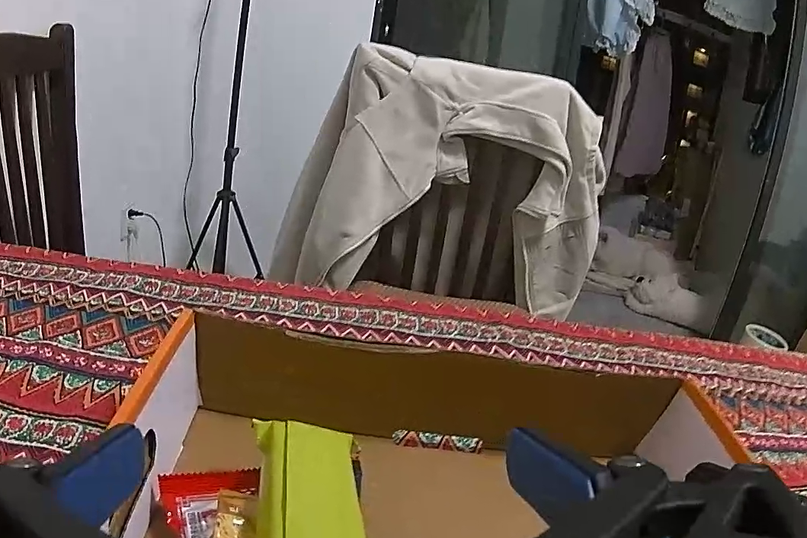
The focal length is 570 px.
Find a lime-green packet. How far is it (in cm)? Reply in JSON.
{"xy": [309, 513], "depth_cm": 19.4}
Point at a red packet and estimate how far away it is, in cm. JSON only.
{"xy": [199, 494], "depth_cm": 25.7}
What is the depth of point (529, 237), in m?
1.023
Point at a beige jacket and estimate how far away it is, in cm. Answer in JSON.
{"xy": [439, 170], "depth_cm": 100.9}
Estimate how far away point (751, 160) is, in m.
2.659
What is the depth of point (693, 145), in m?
3.164
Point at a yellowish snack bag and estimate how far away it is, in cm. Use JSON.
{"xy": [233, 532], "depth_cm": 20.9}
